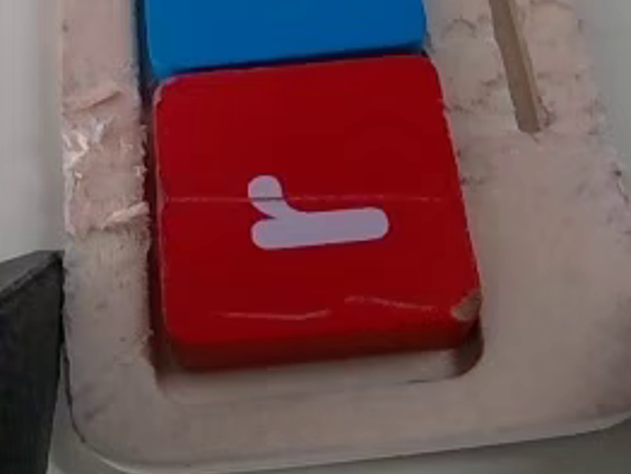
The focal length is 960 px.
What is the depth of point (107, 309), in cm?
9.7
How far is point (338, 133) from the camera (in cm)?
10.0
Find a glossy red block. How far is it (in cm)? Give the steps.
Location: (307, 181)
Endpoints: (158, 224), (460, 198)
Size in the image = sqrt((460 - 158)**2 + (224 - 198)**2) = 303 px
Real size ~ 3.0 cm
Distance = focal length * real size / size in the image = 960 * 3.0 / 303 = 9.5 cm
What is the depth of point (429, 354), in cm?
9.5
